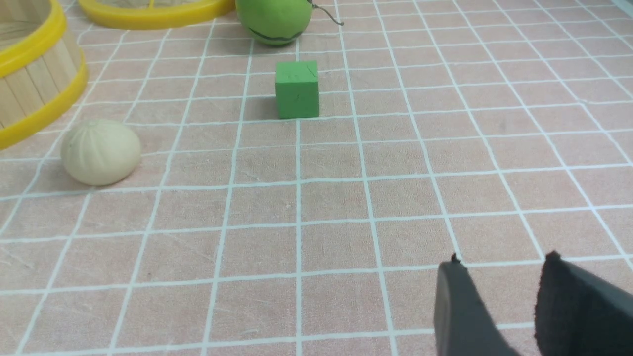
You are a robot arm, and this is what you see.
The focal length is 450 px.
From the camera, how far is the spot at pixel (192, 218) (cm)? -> around 30.0cm
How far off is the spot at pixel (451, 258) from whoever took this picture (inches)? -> around 9.9in
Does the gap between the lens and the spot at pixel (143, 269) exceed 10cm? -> yes
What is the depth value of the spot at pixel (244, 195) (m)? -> around 0.315m
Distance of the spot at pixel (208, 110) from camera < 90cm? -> yes
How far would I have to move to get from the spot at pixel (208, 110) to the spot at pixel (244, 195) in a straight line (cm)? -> around 11.5cm
